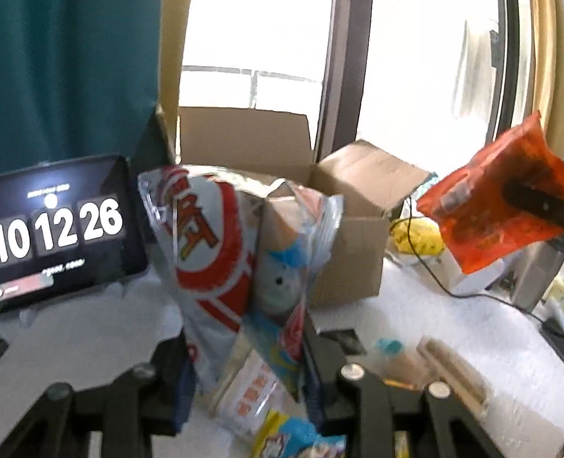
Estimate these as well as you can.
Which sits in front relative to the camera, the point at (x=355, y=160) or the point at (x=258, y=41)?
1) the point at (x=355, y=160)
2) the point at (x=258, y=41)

1) the point at (x=355, y=160)

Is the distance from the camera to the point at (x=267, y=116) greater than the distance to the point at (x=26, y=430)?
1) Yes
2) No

1) Yes

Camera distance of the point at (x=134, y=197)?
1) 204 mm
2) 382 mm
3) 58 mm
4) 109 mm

2) 382 mm

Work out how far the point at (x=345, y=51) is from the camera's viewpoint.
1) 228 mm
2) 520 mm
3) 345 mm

2) 520 mm

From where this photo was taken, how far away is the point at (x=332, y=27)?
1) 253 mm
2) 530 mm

2) 530 mm

